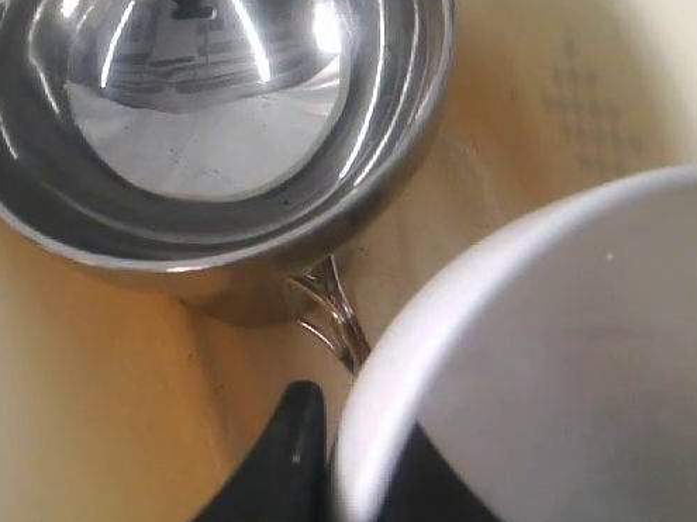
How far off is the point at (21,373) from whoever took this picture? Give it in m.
0.148 m.
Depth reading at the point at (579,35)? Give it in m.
0.209 m.
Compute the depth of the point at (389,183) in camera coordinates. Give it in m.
0.154 m.
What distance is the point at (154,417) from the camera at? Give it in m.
0.213 m.
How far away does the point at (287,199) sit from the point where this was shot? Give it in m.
0.158 m.
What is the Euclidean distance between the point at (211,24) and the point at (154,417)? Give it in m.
0.117 m.
